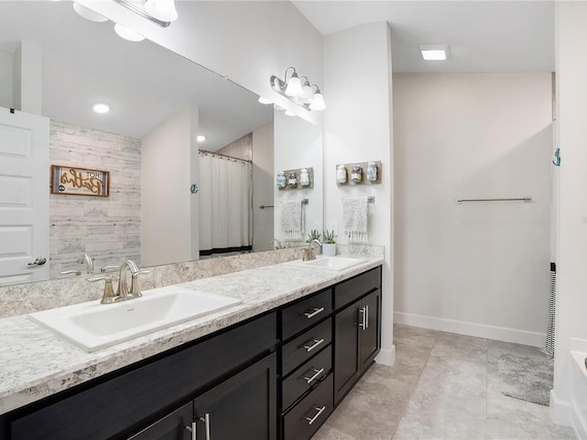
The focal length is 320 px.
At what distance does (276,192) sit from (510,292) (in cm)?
243

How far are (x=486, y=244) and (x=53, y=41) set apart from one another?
353 centimetres

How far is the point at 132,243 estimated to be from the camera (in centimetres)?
143

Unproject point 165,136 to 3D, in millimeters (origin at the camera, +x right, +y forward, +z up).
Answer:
(-634, 1587, 413)

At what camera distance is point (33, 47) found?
1137 millimetres

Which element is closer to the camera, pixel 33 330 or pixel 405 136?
pixel 33 330

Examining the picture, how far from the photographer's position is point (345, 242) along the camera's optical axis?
278 cm

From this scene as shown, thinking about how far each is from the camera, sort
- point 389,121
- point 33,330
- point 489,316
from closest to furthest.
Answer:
point 33,330
point 389,121
point 489,316

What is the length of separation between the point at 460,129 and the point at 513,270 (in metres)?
1.46

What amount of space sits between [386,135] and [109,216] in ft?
6.92

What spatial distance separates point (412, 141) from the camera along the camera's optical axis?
11.4ft

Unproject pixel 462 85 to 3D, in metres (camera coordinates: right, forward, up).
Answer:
(1.70, 3.27, 1.36)

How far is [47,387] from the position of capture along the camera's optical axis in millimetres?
680

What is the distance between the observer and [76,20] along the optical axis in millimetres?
1233

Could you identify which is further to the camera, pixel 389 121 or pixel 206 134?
pixel 389 121

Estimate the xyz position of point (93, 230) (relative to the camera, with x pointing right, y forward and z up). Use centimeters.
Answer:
(-82, 131, -4)

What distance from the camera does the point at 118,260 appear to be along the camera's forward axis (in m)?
1.38

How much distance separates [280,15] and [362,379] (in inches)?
109

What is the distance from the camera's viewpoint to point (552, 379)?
2.36 metres

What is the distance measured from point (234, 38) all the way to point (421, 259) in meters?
2.73

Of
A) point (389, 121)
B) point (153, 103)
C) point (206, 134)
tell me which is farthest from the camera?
point (389, 121)

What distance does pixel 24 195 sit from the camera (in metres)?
1.11

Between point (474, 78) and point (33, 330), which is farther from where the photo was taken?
point (474, 78)
